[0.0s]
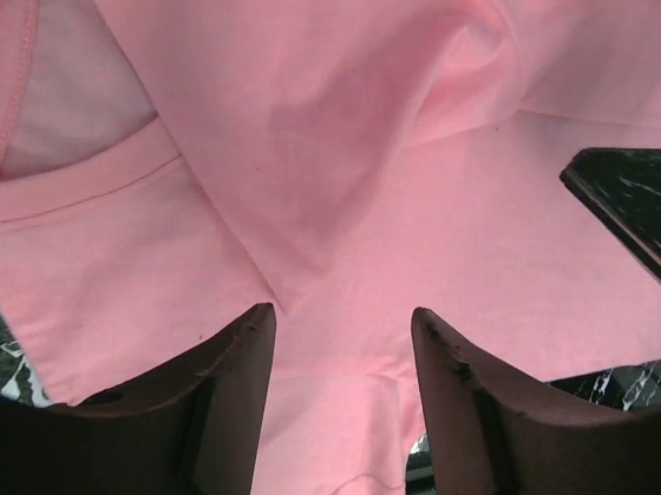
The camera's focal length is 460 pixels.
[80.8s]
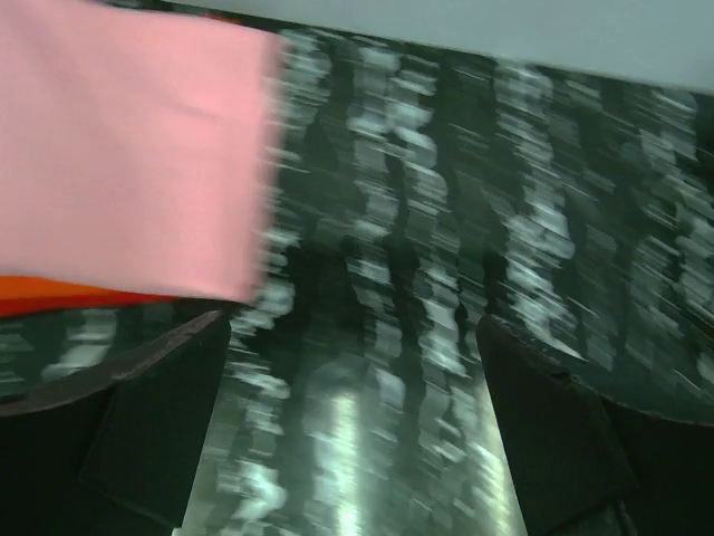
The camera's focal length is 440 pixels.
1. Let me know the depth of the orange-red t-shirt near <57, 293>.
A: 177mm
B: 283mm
B
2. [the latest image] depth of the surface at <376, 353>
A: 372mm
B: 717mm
A
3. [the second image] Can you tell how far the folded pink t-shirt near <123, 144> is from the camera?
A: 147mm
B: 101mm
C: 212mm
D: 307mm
D
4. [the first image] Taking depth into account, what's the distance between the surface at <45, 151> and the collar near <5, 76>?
25mm
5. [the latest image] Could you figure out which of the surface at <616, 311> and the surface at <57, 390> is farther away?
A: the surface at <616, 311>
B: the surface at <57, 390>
A
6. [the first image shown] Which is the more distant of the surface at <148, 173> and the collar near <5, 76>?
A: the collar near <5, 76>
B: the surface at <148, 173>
B
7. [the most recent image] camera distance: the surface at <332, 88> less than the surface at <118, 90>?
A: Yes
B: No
B
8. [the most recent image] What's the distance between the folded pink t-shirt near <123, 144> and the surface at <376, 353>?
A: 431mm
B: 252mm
B
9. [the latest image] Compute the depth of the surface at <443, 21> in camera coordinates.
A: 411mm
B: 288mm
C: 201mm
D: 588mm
A
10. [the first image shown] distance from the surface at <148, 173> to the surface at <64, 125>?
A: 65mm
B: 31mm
B
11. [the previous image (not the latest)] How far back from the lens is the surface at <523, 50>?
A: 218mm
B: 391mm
A
